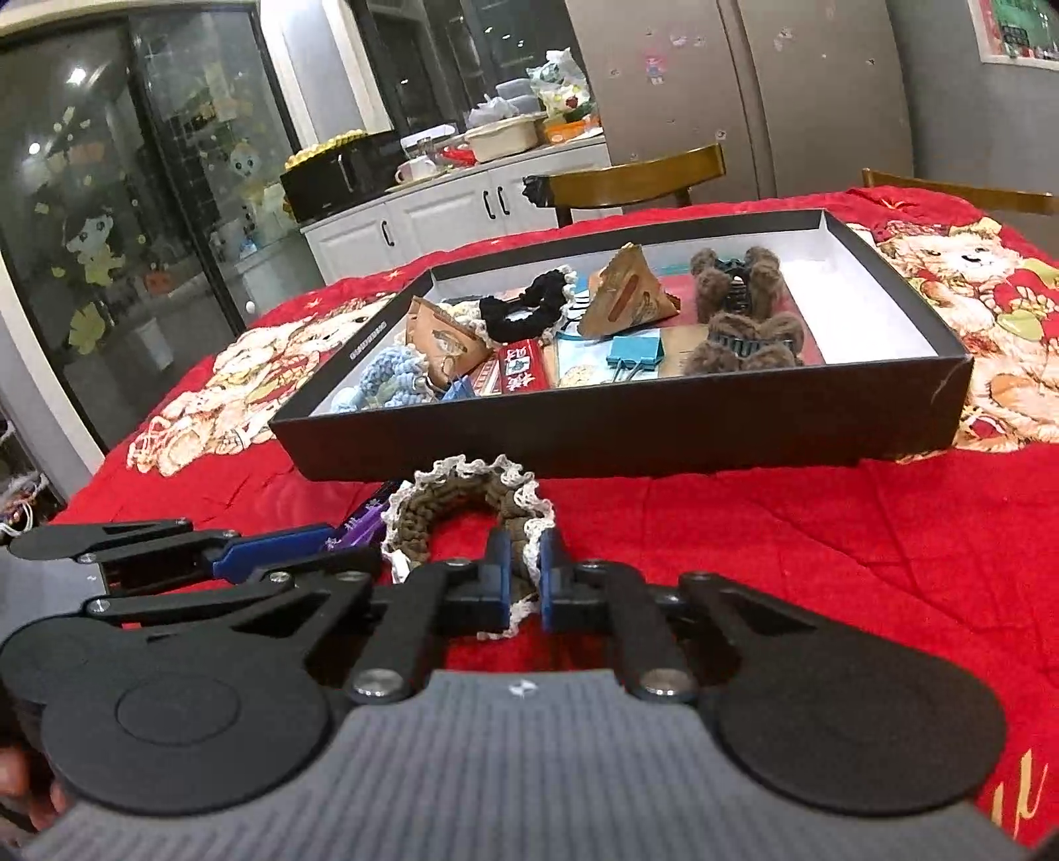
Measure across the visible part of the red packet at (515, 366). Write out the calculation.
Actual size ≈ 2.3 cm
Edge pixels: (500, 368), (544, 364)
Apparent size = √((544 − 500)² + (368 − 364)²) = 44 px
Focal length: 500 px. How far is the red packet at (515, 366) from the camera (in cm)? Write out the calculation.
Distance = focal length × actual size ÷ apparent size = 500 × 2.3 ÷ 44 = 26.1 cm
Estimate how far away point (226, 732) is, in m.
0.040
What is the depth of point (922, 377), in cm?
13.0
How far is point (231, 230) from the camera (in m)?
1.730
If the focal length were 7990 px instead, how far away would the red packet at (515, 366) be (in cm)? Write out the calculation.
Distance = focal length × actual size ÷ apparent size = 7990 × 2.3 ÷ 44 = 417.7 cm
